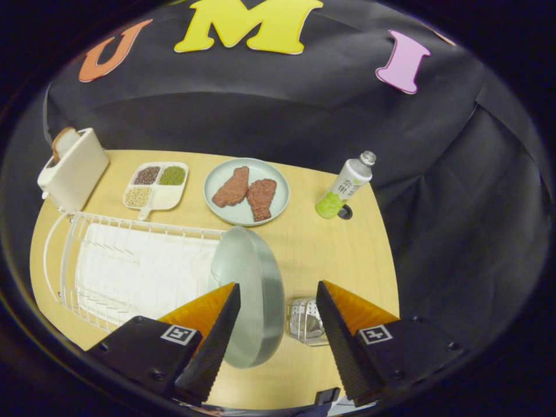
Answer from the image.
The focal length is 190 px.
**Question:** Range to the spot at pixel x=352, y=262?
**Answer:** 0.393 meters

**Question:** Please tell me the depth of the spot at pixel x=414, y=238 as seen from the camera.
**Answer:** 0.680 meters

**Question:** I need the depth offset of the spot at pixel x=315, y=192 relative to the spot at pixel x=218, y=321, please.
**Answer:** 0.422 meters

**Question:** distance camera the spot at pixel x=169, y=292
**Answer:** 0.268 meters

**Question:** The spot at pixel x=351, y=181 is how far from the camera?
**Answer:** 0.336 meters

